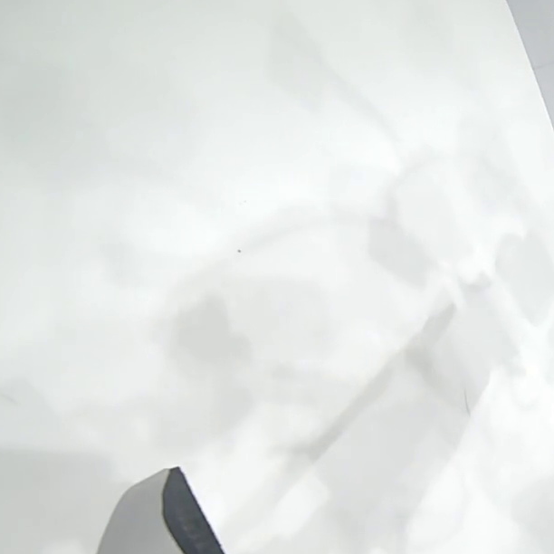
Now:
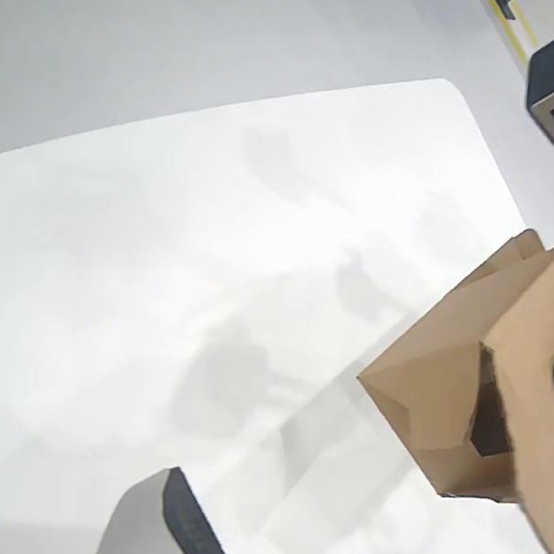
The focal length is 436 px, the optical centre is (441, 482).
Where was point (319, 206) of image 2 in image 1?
[347, 129]
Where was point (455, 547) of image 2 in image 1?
[466, 533]
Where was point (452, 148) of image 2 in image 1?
[501, 75]
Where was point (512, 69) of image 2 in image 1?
out of view
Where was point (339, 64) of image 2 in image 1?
out of view
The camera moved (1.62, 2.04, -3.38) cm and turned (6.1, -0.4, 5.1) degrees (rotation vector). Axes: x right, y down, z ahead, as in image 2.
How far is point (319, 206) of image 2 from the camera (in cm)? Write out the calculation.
In image 1: (347, 129)
Lens distortion: too large to triangulate
Depth ≈ 33.0 cm
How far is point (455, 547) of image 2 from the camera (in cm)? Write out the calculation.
In image 1: (466, 533)
Lens distortion: small
Corrected for the turn = (466, 533) rotated by (-6.1, 0.4, -5.1) degrees = (476, 578)
Parallax in y = 578 - 547 = 31 px
Pixels from centre = 578 - 482 = 96 px
Depth = (focal length * move down - pixels from centre * move ahead) / parallax = (436 * 2.04 - 96 * (-3.38)) / 31 = (889.44 - (-324.48)) / 31 = 1213.92 / 31 = 39.2 cm
